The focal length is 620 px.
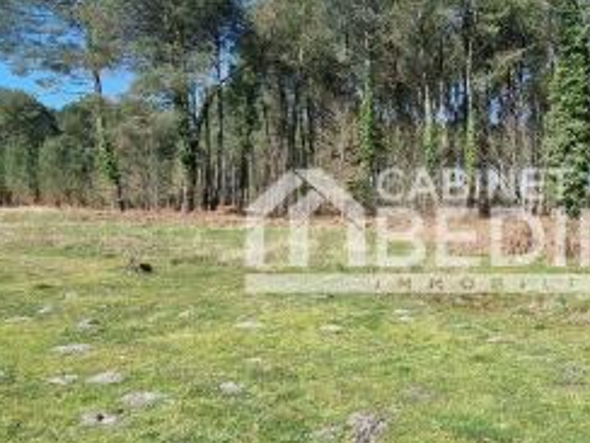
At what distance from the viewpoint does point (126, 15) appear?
1285 inches

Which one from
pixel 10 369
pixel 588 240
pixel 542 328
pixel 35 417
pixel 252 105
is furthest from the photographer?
pixel 252 105

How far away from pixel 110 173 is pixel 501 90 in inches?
812

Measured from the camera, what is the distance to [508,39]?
2958 centimetres

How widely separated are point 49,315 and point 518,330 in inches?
226

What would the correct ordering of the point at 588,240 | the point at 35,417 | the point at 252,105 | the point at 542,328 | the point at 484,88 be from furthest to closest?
the point at 252,105 > the point at 484,88 > the point at 588,240 > the point at 542,328 > the point at 35,417

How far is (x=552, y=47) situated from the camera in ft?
83.8

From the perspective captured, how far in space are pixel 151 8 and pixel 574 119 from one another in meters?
21.1

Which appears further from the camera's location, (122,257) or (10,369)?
(122,257)

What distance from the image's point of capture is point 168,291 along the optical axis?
10.3 metres

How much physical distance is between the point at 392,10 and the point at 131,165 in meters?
20.6

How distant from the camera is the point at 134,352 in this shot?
6671mm

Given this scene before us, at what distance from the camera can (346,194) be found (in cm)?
3109

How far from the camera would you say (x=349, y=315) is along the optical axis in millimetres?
8301

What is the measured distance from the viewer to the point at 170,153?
44.7m

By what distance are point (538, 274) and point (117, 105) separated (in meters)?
28.3

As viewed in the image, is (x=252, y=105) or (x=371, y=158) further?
(x=252, y=105)

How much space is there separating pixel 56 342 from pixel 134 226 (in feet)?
62.2

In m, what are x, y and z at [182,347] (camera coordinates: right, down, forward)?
(-1.07, 1.30, 6.83)

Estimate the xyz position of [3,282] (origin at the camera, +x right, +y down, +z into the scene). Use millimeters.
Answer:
(-4437, 973, 11239)

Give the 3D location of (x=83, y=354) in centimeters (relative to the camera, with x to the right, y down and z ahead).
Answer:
(-193, 129, 660)

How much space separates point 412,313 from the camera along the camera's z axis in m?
8.42

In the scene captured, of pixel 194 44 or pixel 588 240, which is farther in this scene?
pixel 194 44
